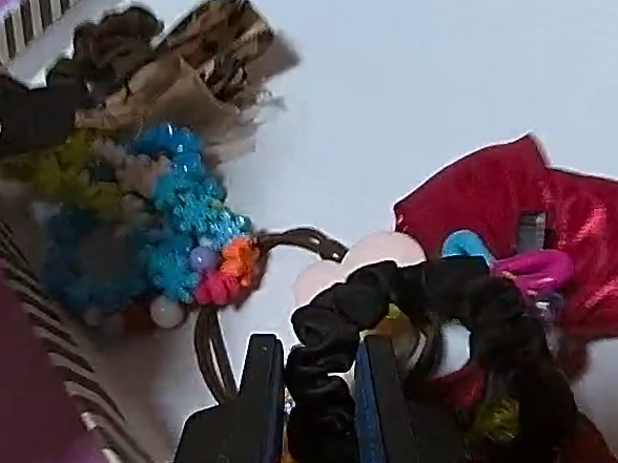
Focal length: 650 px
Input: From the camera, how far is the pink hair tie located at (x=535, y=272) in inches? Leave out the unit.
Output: 5.0
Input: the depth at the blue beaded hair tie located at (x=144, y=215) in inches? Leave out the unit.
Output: 7.7
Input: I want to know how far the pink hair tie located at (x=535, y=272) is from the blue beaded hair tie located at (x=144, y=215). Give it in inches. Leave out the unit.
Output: 4.7
